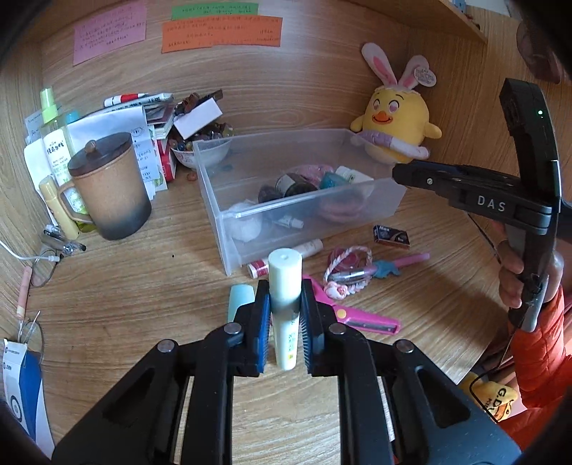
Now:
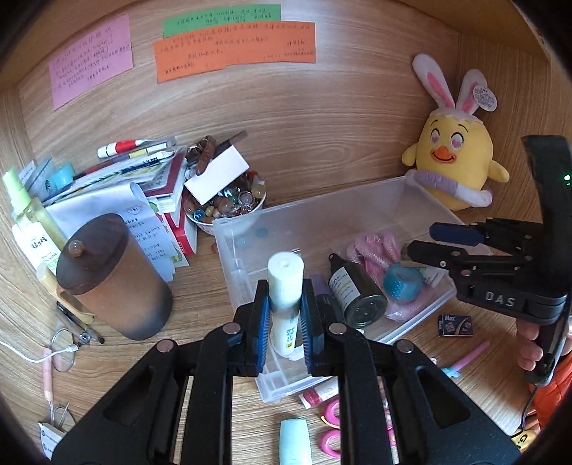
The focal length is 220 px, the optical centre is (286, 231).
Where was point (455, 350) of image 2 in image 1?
[393, 254]
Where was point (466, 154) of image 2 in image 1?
[401, 116]
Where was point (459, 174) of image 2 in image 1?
[395, 131]
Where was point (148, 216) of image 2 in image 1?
[145, 138]
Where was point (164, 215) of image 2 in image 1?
[157, 141]
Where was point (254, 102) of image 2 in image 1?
[230, 73]
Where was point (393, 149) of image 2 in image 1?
[341, 118]
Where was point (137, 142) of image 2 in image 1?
[139, 95]
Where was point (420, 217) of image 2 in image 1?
[357, 159]
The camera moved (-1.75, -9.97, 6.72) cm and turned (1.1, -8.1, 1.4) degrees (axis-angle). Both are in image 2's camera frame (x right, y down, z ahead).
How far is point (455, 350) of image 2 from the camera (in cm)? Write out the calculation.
In image 1: (393, 254)
Lens distortion: too large to triangulate
Estimated depth: about 15.9 cm
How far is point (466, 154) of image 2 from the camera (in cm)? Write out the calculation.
In image 1: (401, 116)
Lens distortion: too large to triangulate
Estimated depth: about 23.5 cm
